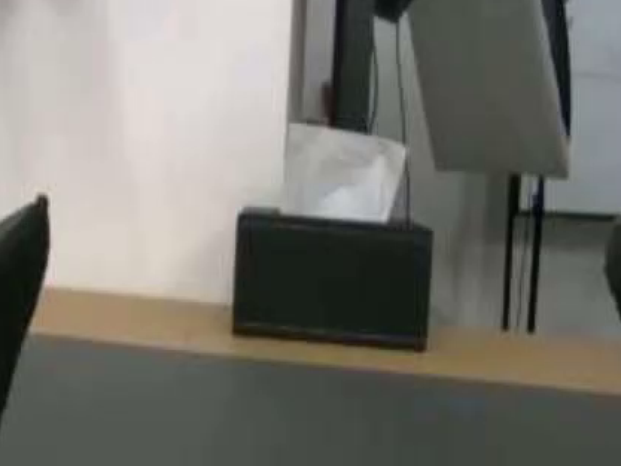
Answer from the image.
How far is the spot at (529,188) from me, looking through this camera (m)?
2.766 m.

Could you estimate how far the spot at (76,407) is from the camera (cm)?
49.6 cm.

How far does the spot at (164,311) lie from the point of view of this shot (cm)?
78.4 cm.

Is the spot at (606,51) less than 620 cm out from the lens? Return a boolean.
True

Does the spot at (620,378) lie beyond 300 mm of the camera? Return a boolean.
True

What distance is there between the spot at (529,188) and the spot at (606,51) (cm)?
45.0 cm.

